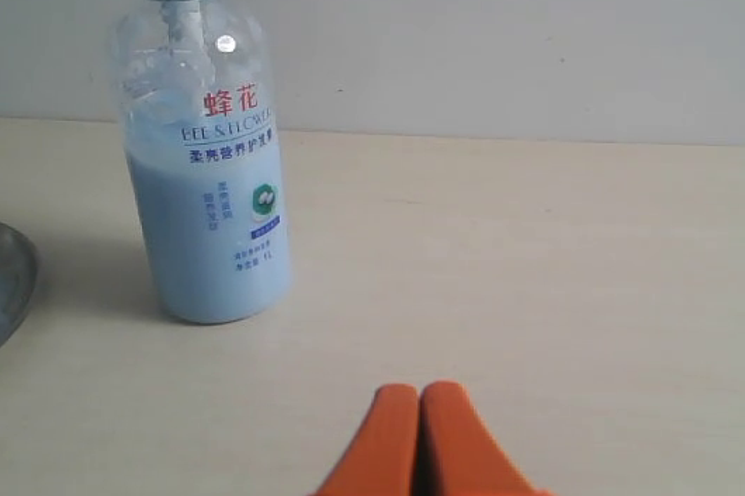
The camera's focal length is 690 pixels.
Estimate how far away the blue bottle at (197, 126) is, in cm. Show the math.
Real span: about 8.0 cm
Endpoints: (124, 138), (274, 115)
Span in pixels = sqrt((274 - 124)^2 + (138 - 115)^2) = 152 px
Depth = focal length * real span / span in pixels = 690 * 8.0 / 152 = 36.3 cm
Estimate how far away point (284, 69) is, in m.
0.661
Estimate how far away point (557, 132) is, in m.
0.672
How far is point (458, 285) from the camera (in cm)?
46.6
